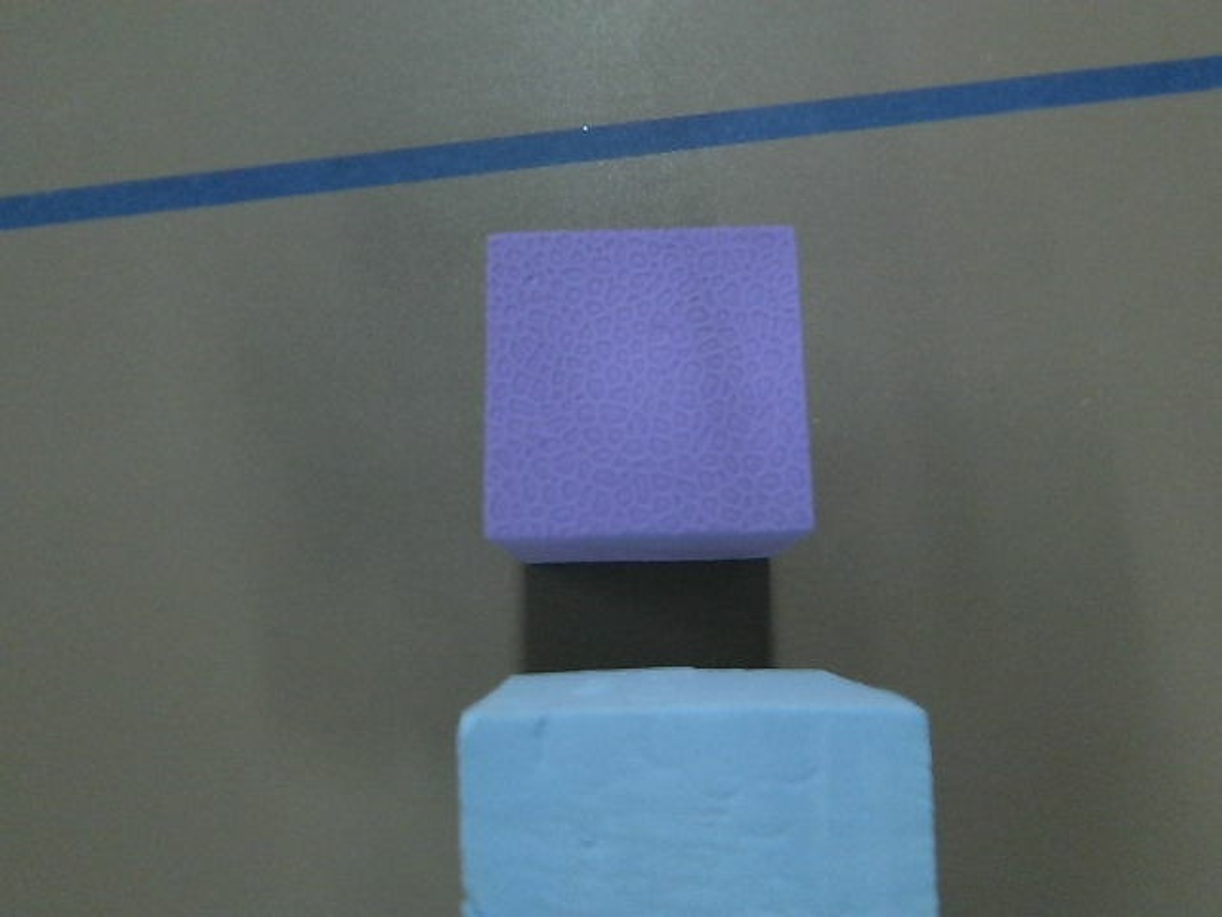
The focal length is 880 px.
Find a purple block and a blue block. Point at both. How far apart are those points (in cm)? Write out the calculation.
Purple block: at (644, 390), depth: about 16.6 cm
Blue block: at (695, 791), depth: about 10.8 cm
Gap in the image plane: about 5.4 cm
Depth gap = 16.6 - 10.8 = 5.8 cm
Total distance = sqrt(gap in the image plane^2 + depth gap^2) = sqrt(5.4^2 + 5.8^2) = 7.9 cm
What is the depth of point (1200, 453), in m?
0.22
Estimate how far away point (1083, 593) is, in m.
0.22
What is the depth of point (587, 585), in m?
0.22
